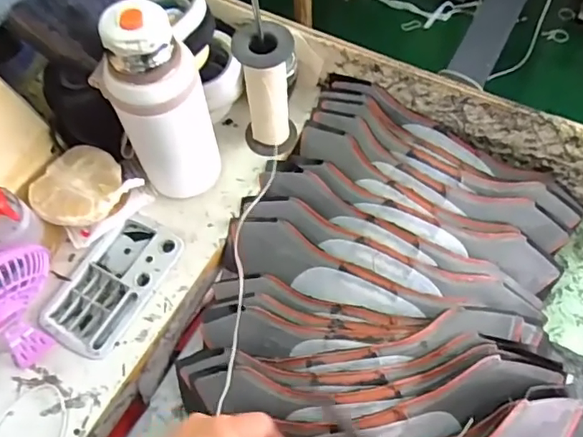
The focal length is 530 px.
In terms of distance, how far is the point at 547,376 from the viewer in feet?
1.401

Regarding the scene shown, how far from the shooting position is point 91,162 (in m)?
0.552

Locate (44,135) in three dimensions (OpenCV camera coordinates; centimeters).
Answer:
(-24.9, -8.3, 53.6)

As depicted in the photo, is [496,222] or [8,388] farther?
[496,222]

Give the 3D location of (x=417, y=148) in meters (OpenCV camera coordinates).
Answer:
(0.136, -0.076, 0.577)

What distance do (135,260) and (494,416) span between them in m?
0.370

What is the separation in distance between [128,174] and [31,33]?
0.182 metres

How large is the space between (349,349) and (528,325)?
0.531 feet

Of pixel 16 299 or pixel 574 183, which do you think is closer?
pixel 16 299

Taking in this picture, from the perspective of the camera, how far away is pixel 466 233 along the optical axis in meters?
0.536

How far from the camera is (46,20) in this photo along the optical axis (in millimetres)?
447

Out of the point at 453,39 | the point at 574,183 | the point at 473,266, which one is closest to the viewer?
the point at 473,266

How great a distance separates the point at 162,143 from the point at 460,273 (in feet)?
1.023

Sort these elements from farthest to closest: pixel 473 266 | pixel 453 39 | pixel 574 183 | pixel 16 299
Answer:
pixel 453 39
pixel 574 183
pixel 473 266
pixel 16 299

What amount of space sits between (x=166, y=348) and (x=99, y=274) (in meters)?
0.106

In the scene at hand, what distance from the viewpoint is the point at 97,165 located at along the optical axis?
0.550 m

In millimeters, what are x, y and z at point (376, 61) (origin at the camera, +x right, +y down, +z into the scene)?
(93, -172, 583)

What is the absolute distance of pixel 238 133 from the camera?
0.630 metres

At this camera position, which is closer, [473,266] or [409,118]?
[473,266]

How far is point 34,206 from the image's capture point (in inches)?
20.73

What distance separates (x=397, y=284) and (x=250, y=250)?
0.519ft

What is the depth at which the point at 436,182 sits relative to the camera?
0.553 meters

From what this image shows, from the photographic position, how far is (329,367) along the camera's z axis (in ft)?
1.500
